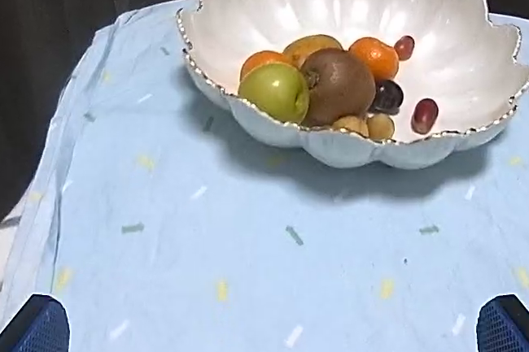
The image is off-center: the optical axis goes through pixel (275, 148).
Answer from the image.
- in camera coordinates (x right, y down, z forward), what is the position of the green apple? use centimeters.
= [0.2, -4.4, 31.7]
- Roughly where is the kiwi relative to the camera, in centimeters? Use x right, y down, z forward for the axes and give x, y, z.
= [4.6, -5.0, 34.0]
